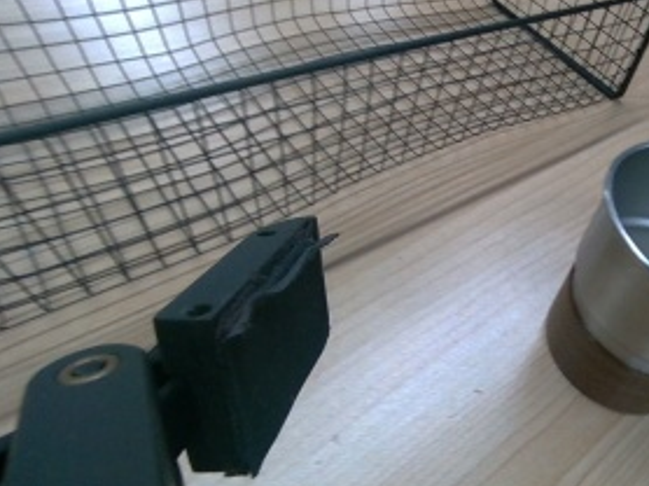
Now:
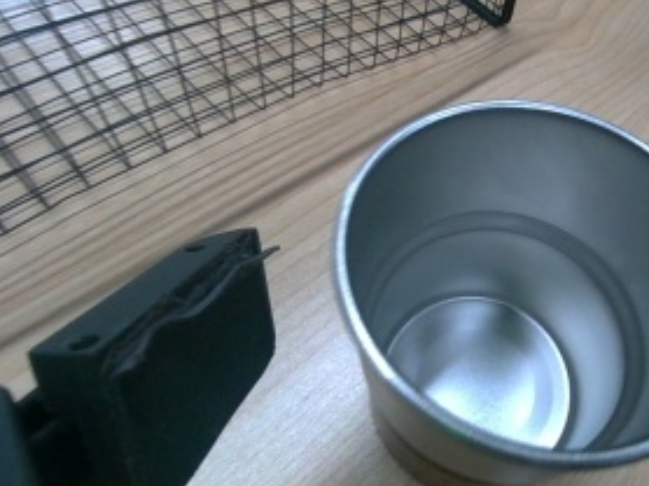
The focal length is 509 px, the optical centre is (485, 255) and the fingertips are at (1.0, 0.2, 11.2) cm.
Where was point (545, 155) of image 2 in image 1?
out of view
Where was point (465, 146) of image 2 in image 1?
[641, 170]
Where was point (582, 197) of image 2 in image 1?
out of view
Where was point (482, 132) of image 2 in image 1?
out of view
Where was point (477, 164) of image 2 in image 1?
[646, 181]
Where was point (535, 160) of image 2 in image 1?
out of view
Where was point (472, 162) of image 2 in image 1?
[644, 179]
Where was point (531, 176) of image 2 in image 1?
out of view
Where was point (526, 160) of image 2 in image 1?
out of view
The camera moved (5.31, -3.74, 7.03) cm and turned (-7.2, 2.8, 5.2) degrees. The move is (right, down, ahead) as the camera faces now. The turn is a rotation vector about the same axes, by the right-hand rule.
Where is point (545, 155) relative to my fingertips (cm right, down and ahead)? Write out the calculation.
Same point in image 1: out of view, so can't triangulate
Depth ≈ 12.7 cm
Right of the camera = (x - centre x) * depth / focal length = (545 - 485) * 12.7 / 509 = 1.5 cm
Down from the camera = (y - centre y) * depth / focal length = (155 - 255) * 12.7 / 509 = -2.5 cm
Offset = (right, down, depth) - fingertips = (1.5, -2.5, 12.7) - (1.0, 0.2, 11.2) = (0.5, -2.7, 1.5) cm
Between the fingers? no
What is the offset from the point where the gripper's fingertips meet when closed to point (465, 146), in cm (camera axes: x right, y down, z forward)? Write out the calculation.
Same point in image 1: (641, 170)
Lens distortion: small
With the camera's turn undone = (641, 170) rotated by (7.2, -2.8, -5.2) degrees = (607, 91)
Disparity in x = 607 - 465 = 142 px
Pixels from centre = 607 - 485 = 122 px
Depth = (focal length * move right - pixels from centre * move ahead) / disparity = (509 * 5.31 - 122 * 7.03) / 142 = (2702.79 - 857.66) / 142 = 1845.13 / 142 = 13.0 cm
Right of the camera = (x - centre x) * depth / focal length = (465 - 485) * 13.0 / 509 = -0.5 cm
Down from the camera = (y - centre y) * depth / focal length = (146 - 255) * 13.0 / 509 = -2.8 cm
Offset = (right, down, depth) - fingertips = (-0.5, -2.8, 13.0) - (1.0, 0.2, 11.2) = (-1.5, -3.0, 1.8) cm
Between the fingers? no
